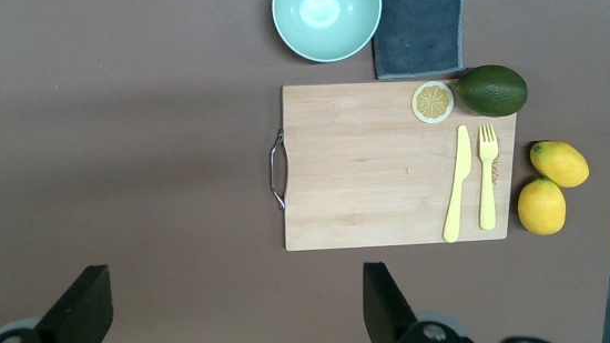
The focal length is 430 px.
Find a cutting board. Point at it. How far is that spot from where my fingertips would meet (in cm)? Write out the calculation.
Where the fingertips would meet: at (238, 270), depth: about 16.4 cm
Cutting board: at (396, 165), depth: about 59.7 cm
Ahead = object depth - fingertip depth = 59.7 - 16.4 = 43.3 cm
Right of the fingertips: about 19.2 cm
Down from the fingertips: about 1.3 cm
Straight-line distance = sqrt(ahead^2 + right^2 + down^2) = sqrt(43.3^2 + 19.2^2 + 1.3^2) = 47.4 cm
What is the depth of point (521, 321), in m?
0.660
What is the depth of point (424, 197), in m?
0.608
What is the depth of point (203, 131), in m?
0.585
